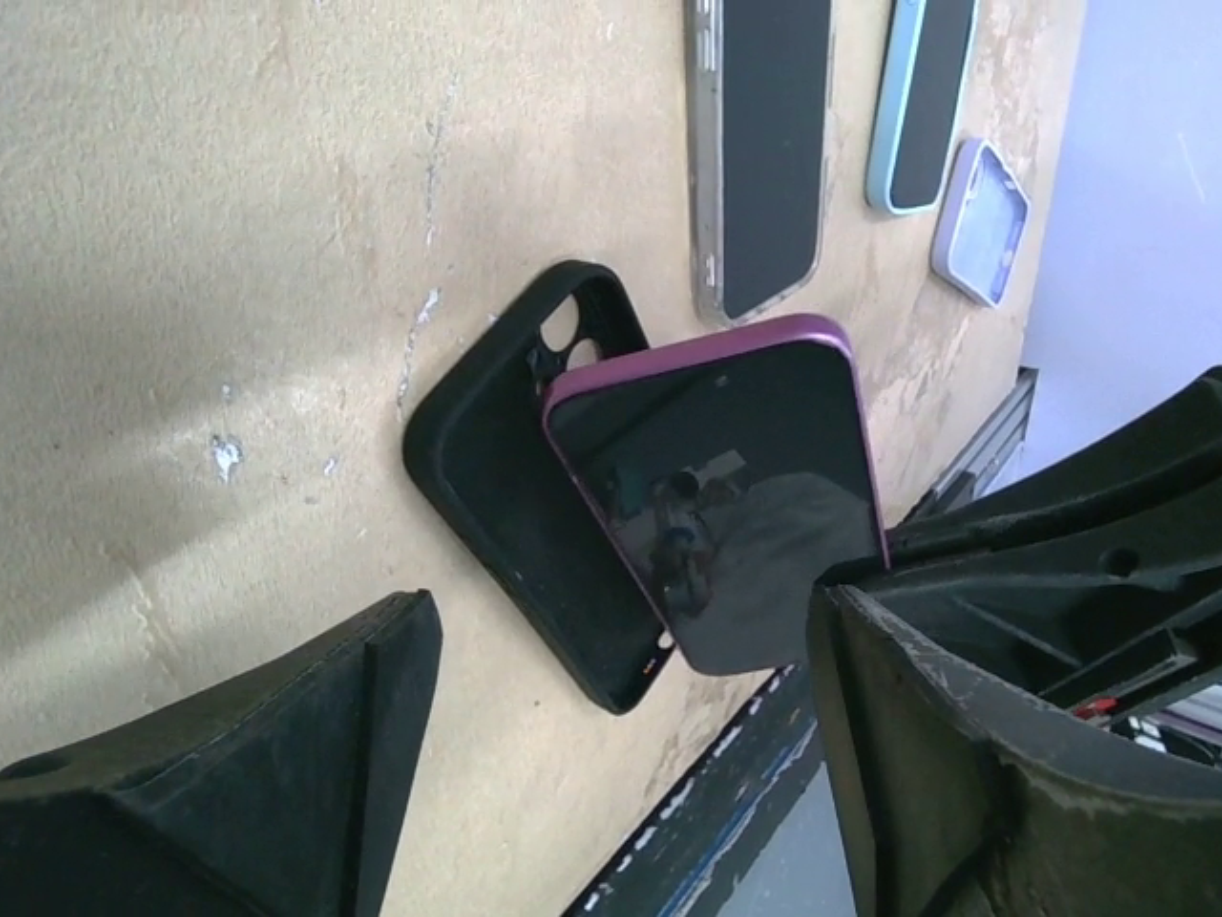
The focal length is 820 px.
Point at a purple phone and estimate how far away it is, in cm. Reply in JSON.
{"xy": [705, 430], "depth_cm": 18.8}
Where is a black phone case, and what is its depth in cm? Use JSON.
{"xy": [491, 478], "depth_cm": 21.1}
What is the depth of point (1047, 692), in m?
0.251
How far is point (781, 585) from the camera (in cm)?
23.8
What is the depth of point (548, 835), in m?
0.286
